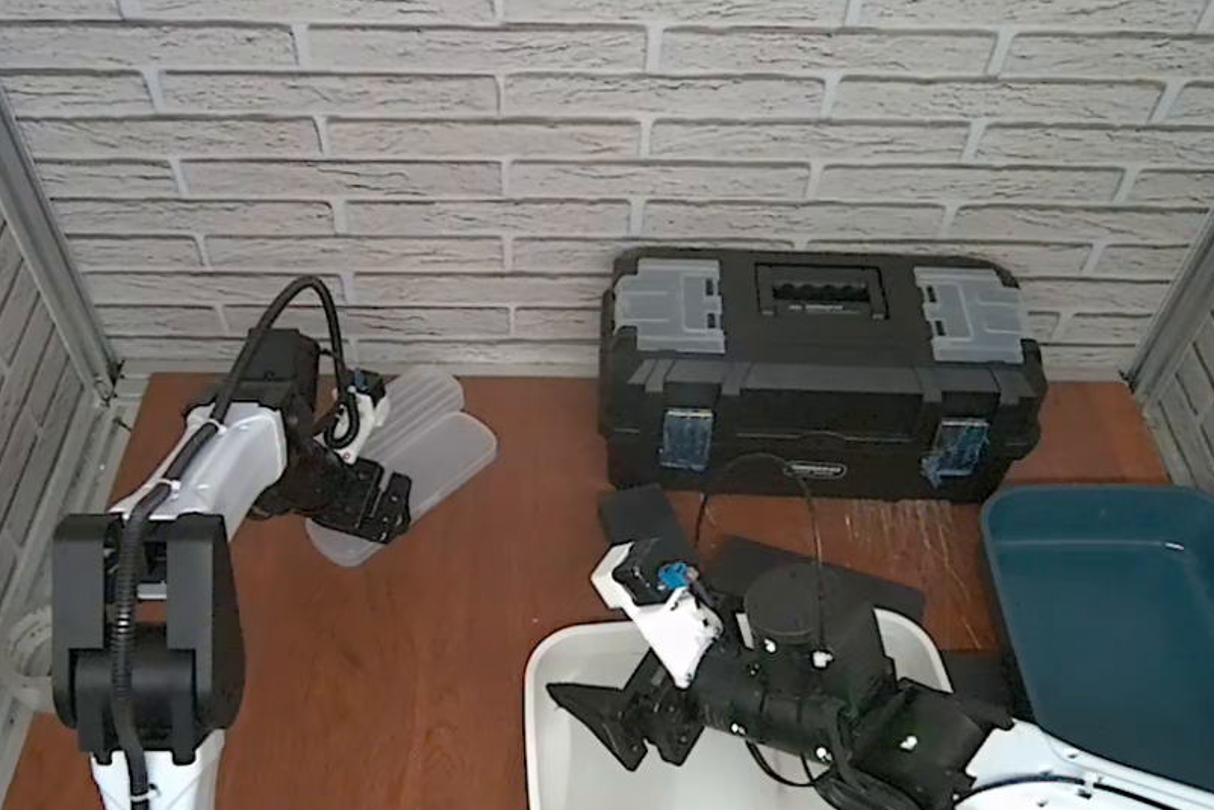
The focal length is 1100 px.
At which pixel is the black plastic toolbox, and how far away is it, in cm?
(751, 371), 99.6 cm
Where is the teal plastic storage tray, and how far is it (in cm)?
(1167, 644), 105.0 cm
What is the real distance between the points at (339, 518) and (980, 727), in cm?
57.4
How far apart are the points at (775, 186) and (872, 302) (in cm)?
15.7
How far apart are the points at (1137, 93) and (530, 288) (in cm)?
61.3
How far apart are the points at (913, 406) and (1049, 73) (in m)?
0.328
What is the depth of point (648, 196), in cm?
110.5
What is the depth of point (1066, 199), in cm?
110.5
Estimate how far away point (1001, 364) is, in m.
1.001
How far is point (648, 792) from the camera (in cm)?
89.6
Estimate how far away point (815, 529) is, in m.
1.107
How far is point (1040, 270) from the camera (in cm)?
116.9
